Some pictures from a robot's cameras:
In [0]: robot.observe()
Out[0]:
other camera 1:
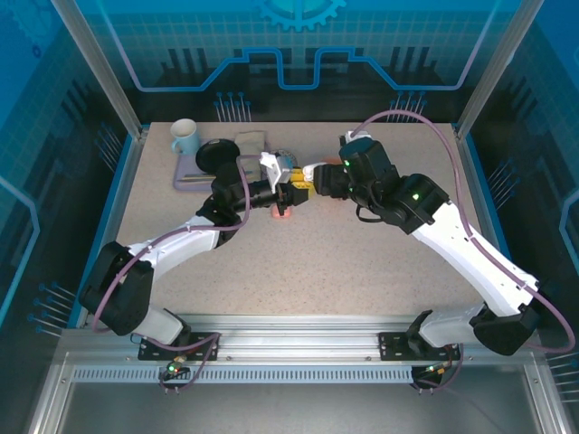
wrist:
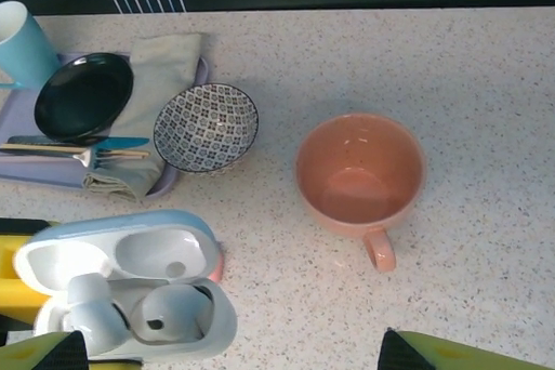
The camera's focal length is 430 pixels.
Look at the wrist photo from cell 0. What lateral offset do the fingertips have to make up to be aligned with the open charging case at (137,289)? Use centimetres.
3 centimeters left
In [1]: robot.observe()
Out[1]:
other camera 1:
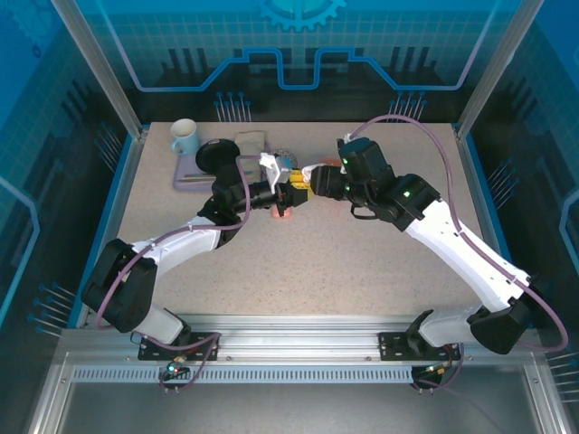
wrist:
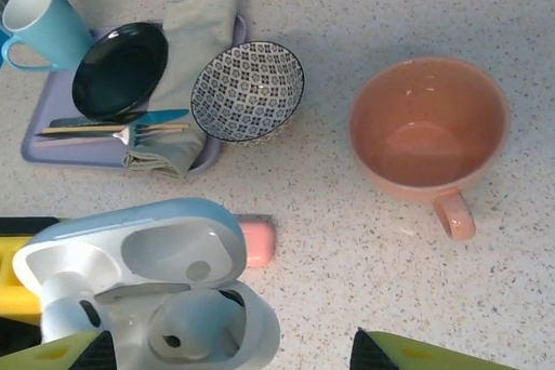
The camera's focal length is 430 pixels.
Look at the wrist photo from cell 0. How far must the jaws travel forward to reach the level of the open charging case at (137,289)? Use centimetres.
4 centimeters
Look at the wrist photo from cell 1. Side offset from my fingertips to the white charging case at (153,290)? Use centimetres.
2 centimeters left
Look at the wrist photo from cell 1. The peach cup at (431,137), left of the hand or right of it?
Right
